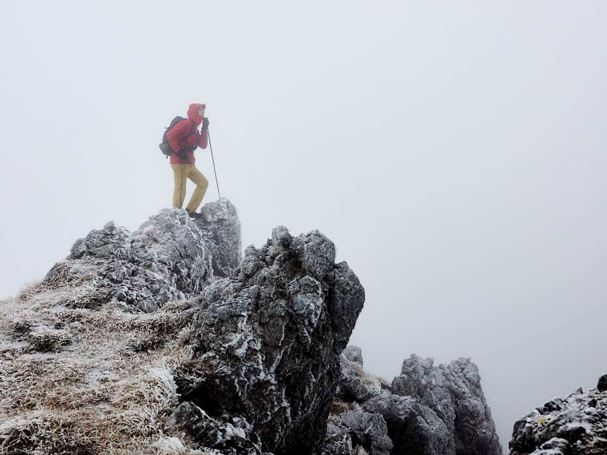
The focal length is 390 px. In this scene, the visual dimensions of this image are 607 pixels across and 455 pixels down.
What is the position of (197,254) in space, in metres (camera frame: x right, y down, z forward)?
(-5.90, 1.52, 21.30)

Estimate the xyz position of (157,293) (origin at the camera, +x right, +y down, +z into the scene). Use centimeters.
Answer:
(-641, 293, 1676)

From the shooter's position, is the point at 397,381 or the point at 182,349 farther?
the point at 397,381

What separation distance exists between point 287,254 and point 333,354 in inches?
149

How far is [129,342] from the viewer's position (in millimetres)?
11360

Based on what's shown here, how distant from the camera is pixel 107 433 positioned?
24.1 feet

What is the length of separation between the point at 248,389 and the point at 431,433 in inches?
665

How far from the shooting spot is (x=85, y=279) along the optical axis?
1511 cm

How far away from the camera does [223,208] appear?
27.4 m

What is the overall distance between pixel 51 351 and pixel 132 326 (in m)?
2.33

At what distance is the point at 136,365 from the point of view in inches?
397

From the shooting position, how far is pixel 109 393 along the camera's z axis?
8.61 metres

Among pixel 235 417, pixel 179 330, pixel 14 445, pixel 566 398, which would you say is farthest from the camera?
pixel 179 330

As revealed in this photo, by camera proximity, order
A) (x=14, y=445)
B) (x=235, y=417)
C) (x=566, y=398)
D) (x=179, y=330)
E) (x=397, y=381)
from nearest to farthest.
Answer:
1. (x=14, y=445)
2. (x=566, y=398)
3. (x=235, y=417)
4. (x=179, y=330)
5. (x=397, y=381)

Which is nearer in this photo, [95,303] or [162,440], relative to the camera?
[162,440]

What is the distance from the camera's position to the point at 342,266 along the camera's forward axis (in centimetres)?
1440

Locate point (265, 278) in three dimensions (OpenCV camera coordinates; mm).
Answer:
(-1302, 1739, 12998)

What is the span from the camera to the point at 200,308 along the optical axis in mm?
12569

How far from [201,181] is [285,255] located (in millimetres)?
13957

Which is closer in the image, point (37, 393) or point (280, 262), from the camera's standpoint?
point (37, 393)

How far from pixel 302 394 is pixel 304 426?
1361mm

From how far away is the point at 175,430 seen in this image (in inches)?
314

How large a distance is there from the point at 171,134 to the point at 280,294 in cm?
1553
